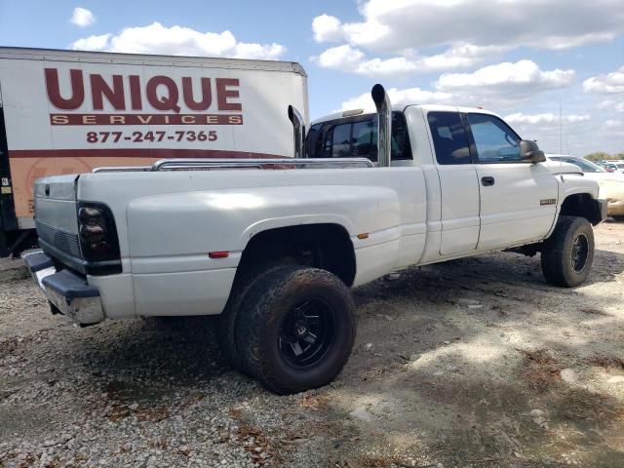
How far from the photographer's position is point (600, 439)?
2.66 meters

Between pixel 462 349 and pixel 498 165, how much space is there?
6.15 ft

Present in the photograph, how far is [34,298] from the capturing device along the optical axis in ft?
19.0

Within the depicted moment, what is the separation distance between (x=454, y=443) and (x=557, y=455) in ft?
1.61

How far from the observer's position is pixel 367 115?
4.72m

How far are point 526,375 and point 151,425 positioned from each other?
2.42m

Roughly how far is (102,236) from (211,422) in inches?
47.2

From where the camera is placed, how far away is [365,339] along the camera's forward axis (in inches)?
165

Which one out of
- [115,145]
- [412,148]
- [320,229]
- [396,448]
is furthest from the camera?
[115,145]

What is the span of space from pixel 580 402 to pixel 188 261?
8.10ft

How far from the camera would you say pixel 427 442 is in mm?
2662

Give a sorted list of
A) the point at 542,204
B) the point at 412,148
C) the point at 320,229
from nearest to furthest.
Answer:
the point at 320,229 < the point at 412,148 < the point at 542,204

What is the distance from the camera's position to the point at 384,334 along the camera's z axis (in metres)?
4.29

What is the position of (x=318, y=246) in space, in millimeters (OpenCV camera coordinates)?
(46, 88, 3670)

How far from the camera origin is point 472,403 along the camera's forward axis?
3.06 m

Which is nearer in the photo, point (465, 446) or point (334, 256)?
point (465, 446)

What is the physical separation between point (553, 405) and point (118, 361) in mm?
2991

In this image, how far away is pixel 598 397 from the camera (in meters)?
3.12

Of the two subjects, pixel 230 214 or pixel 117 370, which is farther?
pixel 117 370

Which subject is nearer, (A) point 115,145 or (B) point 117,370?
(B) point 117,370

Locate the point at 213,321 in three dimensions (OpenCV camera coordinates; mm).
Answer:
(-642, 566, 3289)

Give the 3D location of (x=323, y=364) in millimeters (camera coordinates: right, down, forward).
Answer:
(73, 842, 3281)

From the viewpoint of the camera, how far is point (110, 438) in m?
2.72
